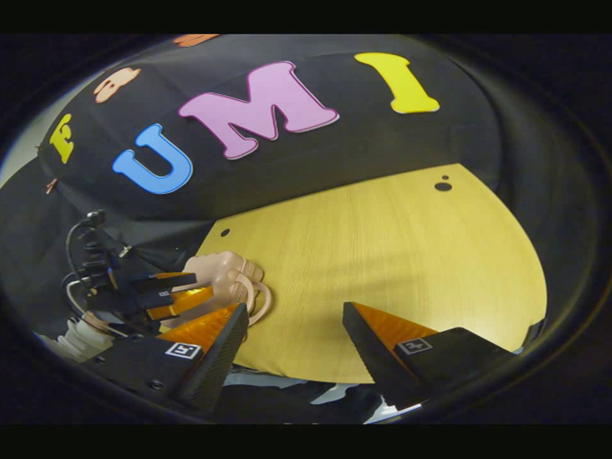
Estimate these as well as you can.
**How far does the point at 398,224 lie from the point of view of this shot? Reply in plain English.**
The point at 398,224 is at a depth of 454 millimeters.

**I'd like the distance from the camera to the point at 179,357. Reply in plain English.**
Measured from the camera, the point at 179,357 is 51 millimeters away.

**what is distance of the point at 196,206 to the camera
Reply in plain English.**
From the lens, the point at 196,206 is about 719 millimeters away.

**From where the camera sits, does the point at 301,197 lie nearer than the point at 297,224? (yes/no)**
no

